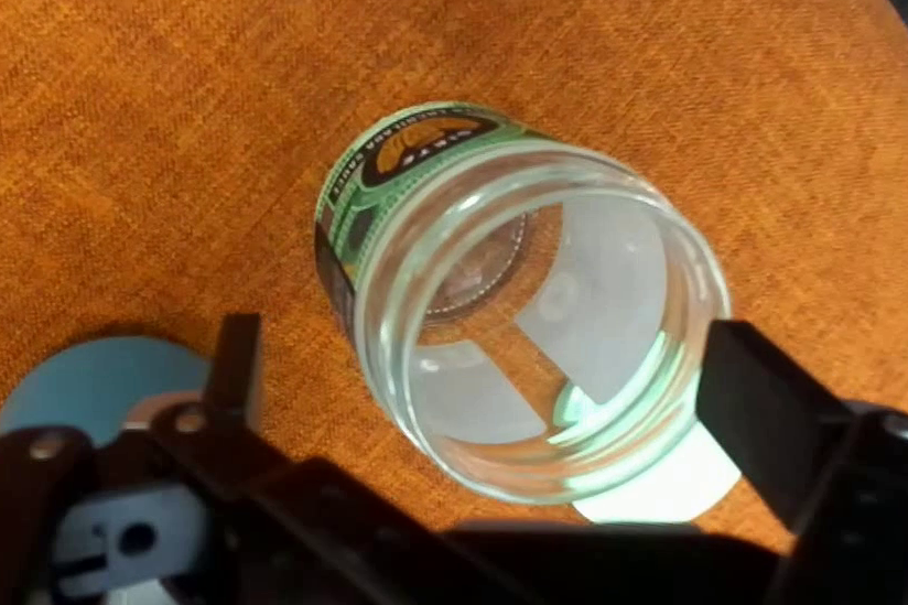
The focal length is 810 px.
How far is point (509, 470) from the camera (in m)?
0.205
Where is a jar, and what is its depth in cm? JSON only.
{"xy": [521, 278], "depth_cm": 28.8}
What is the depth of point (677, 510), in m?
0.322
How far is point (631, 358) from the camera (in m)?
0.205
